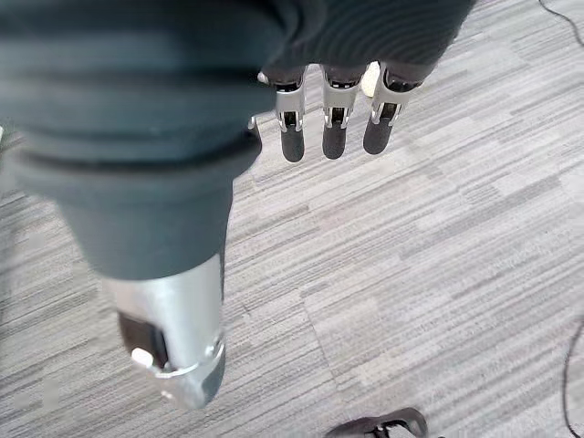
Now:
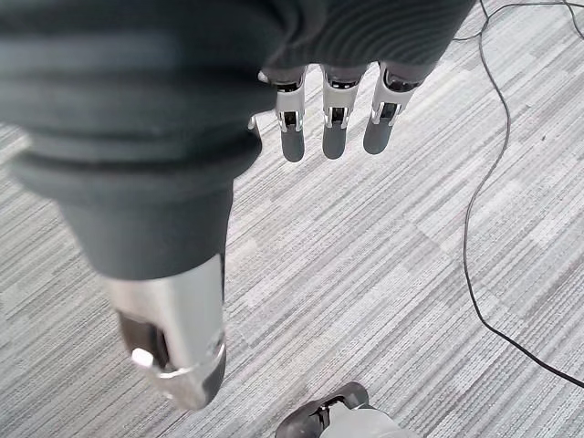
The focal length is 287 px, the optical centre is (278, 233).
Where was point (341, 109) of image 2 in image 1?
on the gripper
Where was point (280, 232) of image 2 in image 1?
[410, 301]
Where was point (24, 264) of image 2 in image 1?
hidden
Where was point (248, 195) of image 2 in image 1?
[374, 244]
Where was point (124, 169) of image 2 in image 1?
on the gripper
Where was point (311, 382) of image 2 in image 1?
out of view
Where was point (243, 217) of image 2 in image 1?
[365, 269]
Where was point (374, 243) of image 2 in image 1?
[529, 350]
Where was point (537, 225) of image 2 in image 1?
out of view
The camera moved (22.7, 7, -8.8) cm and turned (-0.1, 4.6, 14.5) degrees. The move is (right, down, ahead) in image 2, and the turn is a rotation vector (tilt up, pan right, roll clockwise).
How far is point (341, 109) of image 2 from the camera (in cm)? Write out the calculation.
Match in image 1: it moves with the camera, so can't triangulate
Estimated depth ≈ 15.6 cm
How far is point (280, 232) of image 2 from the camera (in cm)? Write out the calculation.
Match in image 1: (410, 301)
Lens distortion: small
Corrected for the turn = (410, 301) rotated by (0.1, -4.6, -14.5) degrees = (395, 267)
Disparity in x = 395 - 280 = 115 px
Pixels from centre = 395 - 278 = 117 px
Depth = (focal length · move right - pixels from centre · move ahead) / disparity = (287 · 22.7 - 117 · (-8.8)) / 115 = (6514.9 - (-1029.6)) / 115 = 7544.5 / 115 = 65.6 cm
